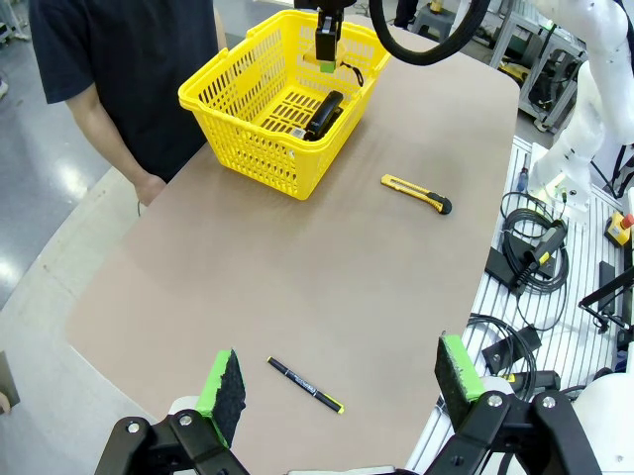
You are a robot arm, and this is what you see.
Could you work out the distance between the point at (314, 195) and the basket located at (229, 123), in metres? Just about 0.224 m.
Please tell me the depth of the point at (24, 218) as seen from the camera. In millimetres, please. 1573 mm or so.
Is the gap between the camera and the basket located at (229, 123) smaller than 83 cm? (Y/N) Y
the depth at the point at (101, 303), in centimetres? Close to 52.7 cm.
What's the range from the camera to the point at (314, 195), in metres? Depth: 0.649 m.
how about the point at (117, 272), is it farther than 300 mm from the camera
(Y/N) Y
